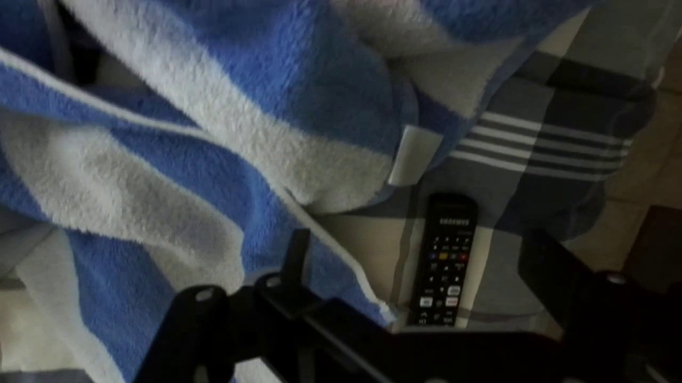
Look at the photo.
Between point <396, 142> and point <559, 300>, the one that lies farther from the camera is point <396, 142>.
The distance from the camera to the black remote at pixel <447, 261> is 31.3 centimeters.
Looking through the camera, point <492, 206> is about 31.1 centimeters away.
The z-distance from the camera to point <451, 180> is 30.0 centimeters.
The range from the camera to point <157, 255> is 26.1 centimeters.
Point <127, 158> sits 21.9 centimeters from the camera.
